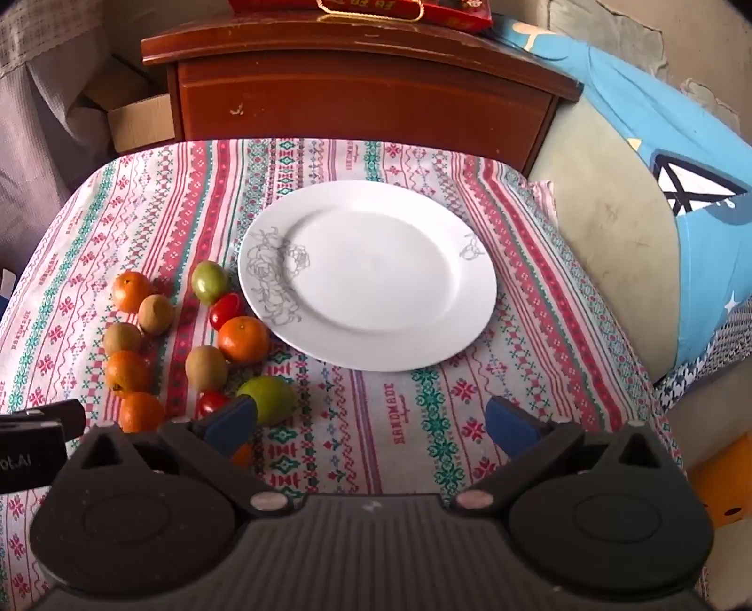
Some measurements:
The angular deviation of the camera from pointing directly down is 39 deg.
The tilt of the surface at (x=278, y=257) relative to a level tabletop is 24 deg.
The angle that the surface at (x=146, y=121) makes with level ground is 76 deg.
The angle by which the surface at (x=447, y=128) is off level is 89 deg.
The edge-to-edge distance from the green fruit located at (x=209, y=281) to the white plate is 0.010m.
